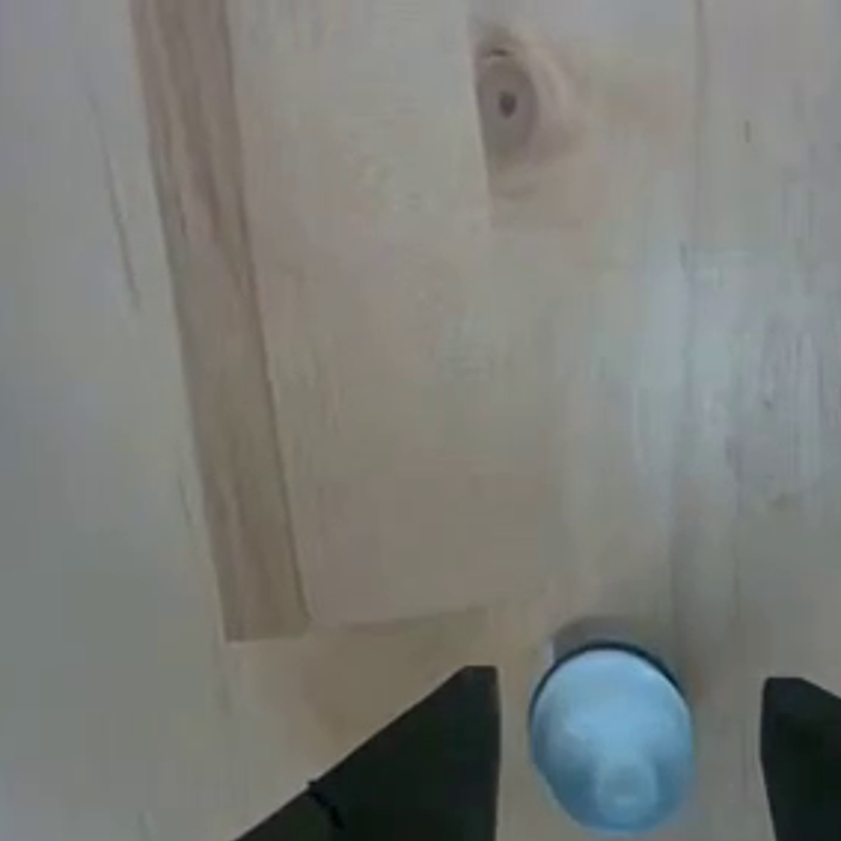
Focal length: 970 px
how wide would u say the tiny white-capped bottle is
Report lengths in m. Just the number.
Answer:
0.019
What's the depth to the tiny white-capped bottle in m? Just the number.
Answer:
0.107
